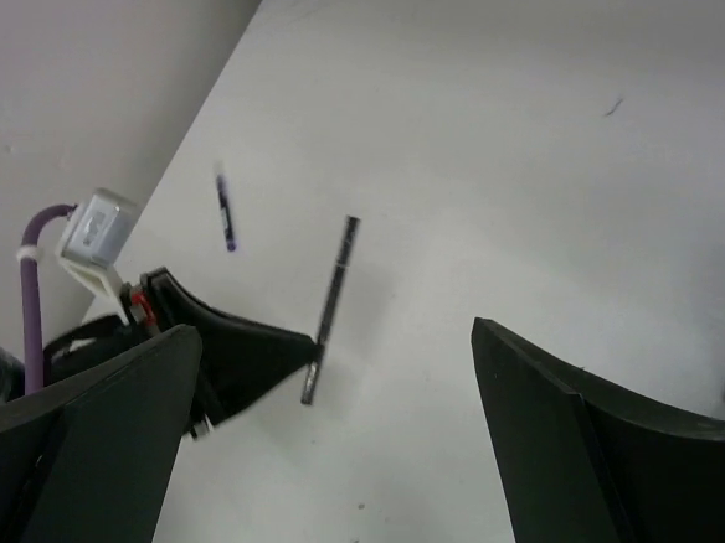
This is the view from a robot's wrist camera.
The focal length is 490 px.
Determine the additional camera distance of pixel (318, 36) over the held pen near (338, 267). I need it in centimetres.
12.2 centimetres.
Determine the additional camera distance of pixel (638, 149) over pixel (129, 335). I need it in centimetres.
7.2 centimetres.
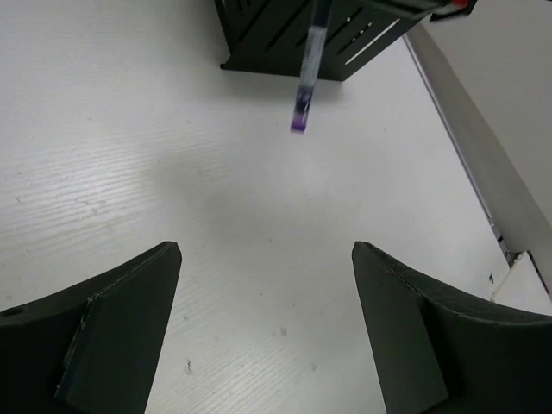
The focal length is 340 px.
Determine the additional camera distance of pixel (53, 40) over the pen near (306, 81). I need it in centimetres.
5.7 centimetres.
Determine the additional camera distance of the black slotted organizer box near (277, 29) over pixel (17, 320). I need it in centimetres.
24.6 centimetres.
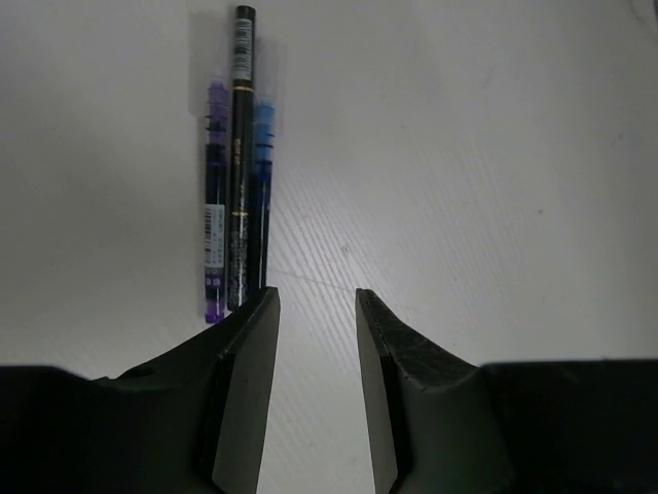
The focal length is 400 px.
Determine the additional camera distance of the tabletop near (494, 154) over the purple pen near (214, 206). I need it in centimetres.
6.4 centimetres.
Determine the additional camera distance of pixel (540, 346) over the dark pen near (242, 154). I need it in centimetres.
10.8 centimetres.
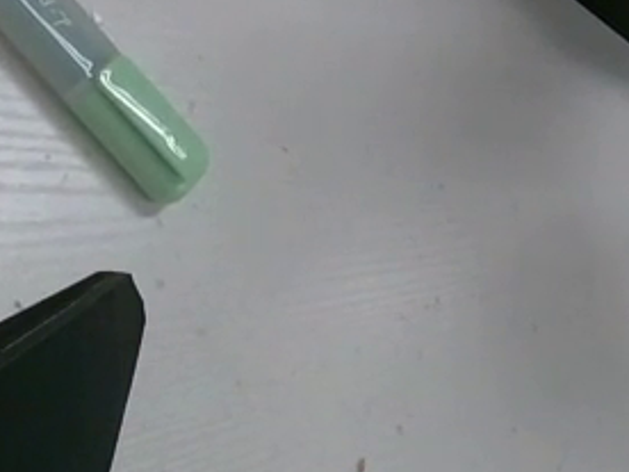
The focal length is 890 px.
Determine the additional camera distance of pixel (575, 283) over pixel (279, 10). I need it in centimetres.
10.1 centimetres.
Determine the additional camera distance of pixel (570, 267) over the green marker near (53, 33). I need it in centimetres.
18.0 centimetres.
